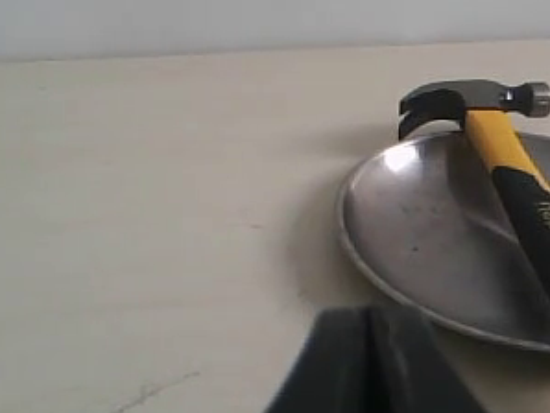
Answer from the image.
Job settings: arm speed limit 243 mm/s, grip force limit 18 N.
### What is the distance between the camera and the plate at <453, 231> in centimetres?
49.6

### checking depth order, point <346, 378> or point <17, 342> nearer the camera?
point <346, 378>

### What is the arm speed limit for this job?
The arm speed limit is 243 mm/s.

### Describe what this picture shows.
A claw hammer with a yellow and black handle rests on a round metal dish on a pale surface, with dark gripper fingers at the bottom edge.

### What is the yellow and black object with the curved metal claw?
A claw hammer

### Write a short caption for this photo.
A hammer lies in a shiny metal dish on a light tabletop.

